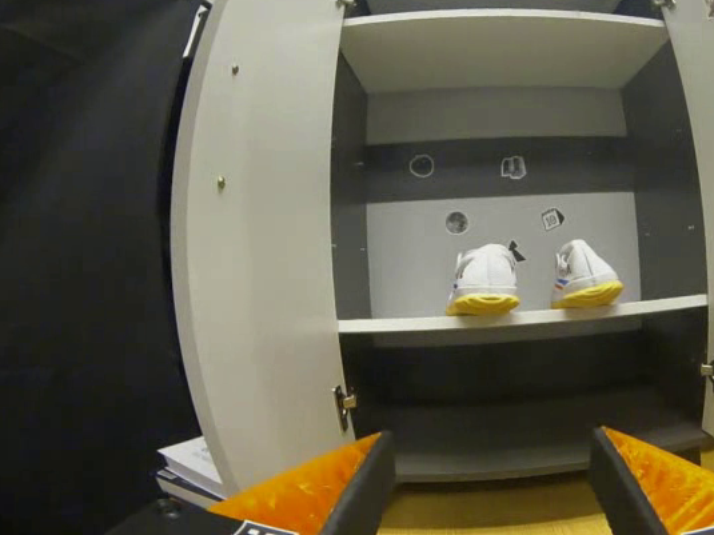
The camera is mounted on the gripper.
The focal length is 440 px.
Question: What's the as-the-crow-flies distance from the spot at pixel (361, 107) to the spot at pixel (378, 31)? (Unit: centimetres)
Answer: Roughly 18.6 centimetres

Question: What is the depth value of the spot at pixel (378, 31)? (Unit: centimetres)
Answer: Roughly 51.2 centimetres

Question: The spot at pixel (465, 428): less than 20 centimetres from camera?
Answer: No

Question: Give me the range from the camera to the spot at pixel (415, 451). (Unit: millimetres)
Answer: Roughly 465 millimetres

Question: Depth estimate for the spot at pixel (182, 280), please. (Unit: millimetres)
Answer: Roughly 231 millimetres

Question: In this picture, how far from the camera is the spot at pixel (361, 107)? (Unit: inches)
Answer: Roughly 27.1 inches

